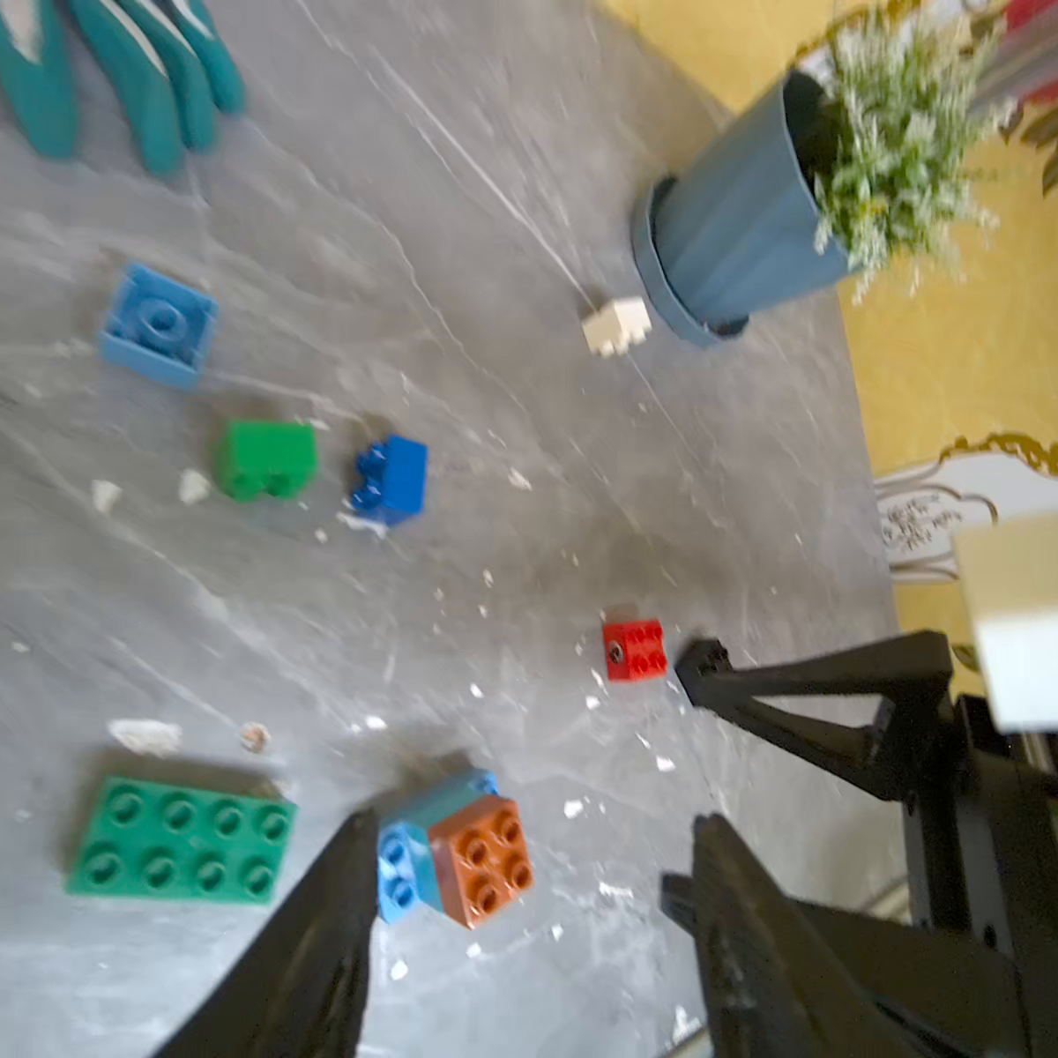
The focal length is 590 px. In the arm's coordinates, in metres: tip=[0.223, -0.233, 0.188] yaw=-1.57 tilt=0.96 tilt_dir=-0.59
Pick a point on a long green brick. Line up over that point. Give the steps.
Long green brick: at (184, 845)
Spot straight below the gripper: (240, 759)
Offset right in the picture: about -0.019 m
Offset up in the picture: about -0.022 m
Picture right, in the arm's axes = (cos(yaw), sin(yaw)) = (cos(-1.57), sin(-1.57)) = (0.001, -1.000)
Picture up, in the arm's axes = (-sin(yaw), cos(yaw)) = (1.000, 0.001)
Move = offset right * picture right + offset up * picture up = -0.019 * (0.001, -1.000) + (-0.022) * (1.000, 0.001) = (-0.022, 0.019) m
Target = tip + move = (0.223, -0.233) + (-0.022, 0.019) = (0.201, -0.214) m
Distance to move = sqrt((-0.022)^2 + 0.019^2) = 0.029 m
Lined up before the move (within 0.02 m)? 0.029 >= 0.02, so no
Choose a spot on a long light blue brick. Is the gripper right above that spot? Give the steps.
Long light blue brick: at (403, 867)
Spot straight below the gripper: (240, 759)
Offset right in the picture: about 0.062 m
Offset up in the picture: about -0.040 m
Picture right, in the arm's axes = (cos(yaw), sin(yaw)) = (cos(-1.57), sin(-1.57)) = (0.001, -1.000)
Picture up, in the arm's axes = (-sin(yaw), cos(yaw)) = (1.000, 0.001)
Move = offset right * picture right + offset up * picture up = 0.062 * (0.001, -1.000) + (-0.040) * (1.000, 0.001) = (-0.040, -0.062) m
Target = tip + move = (0.223, -0.233) + (-0.040, -0.062) = (0.183, -0.295) m
Distance to move = sqrt((-0.040)^2 + (-0.062)^2) = 0.074 m
Lined up (within 0.02 m)? 0.074 >= 0.02, so no
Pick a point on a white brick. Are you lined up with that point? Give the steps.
White brick: at (617, 327)
Spot straight below the gripper: (240, 759)
Offset right in the picture: about 0.193 m
Offset up in the picture: about 0.238 m
Picture right, in the arm's axes = (cos(yaw), sin(yaw)) = (cos(-1.57), sin(-1.57)) = (0.001, -1.000)
Picture up, in the arm's axes = (-sin(yaw), cos(yaw)) = (1.000, 0.001)
Move = offset right * picture right + offset up * picture up = 0.193 * (0.001, -1.000) + 0.238 * (1.000, 0.001) = (0.238, -0.193) m
Target = tip + move = (0.223, -0.233) + (0.238, -0.193) = (0.461, -0.426) m
Distance to move = sqrt(0.238^2 + (-0.193)^2) = 0.306 m
Lined up (within 0.02 m)? 0.306 >= 0.02, so no
